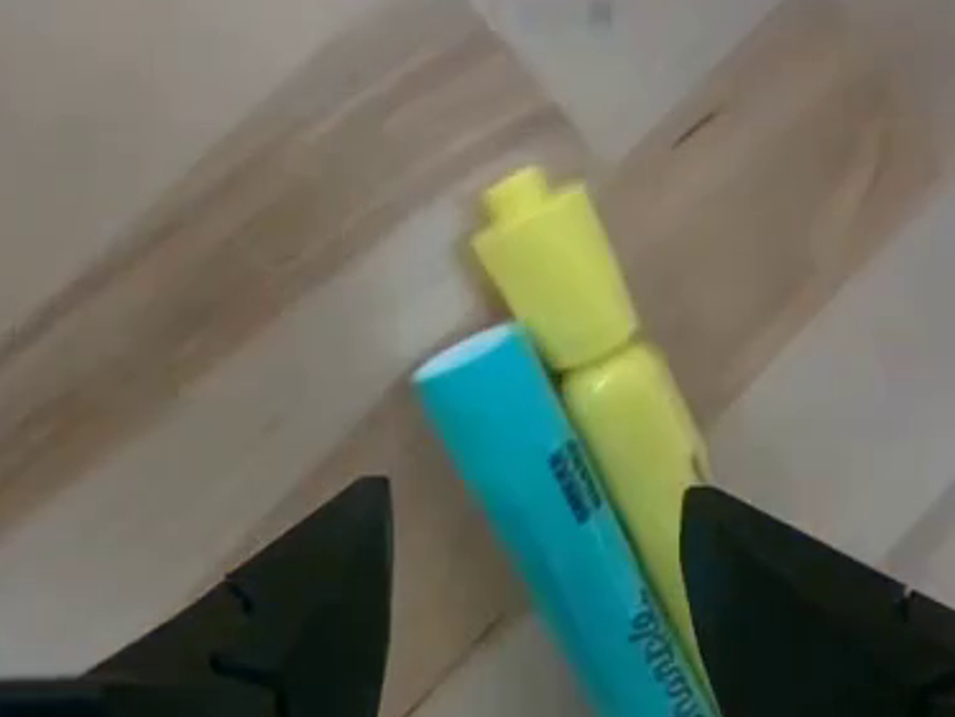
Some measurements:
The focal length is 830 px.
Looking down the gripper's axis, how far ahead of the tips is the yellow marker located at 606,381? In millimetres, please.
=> 8 mm.
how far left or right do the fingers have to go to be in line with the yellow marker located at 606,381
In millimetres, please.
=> 8 mm to the right.
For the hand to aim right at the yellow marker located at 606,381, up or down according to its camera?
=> Up.
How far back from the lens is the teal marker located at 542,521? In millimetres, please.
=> 110 mm.
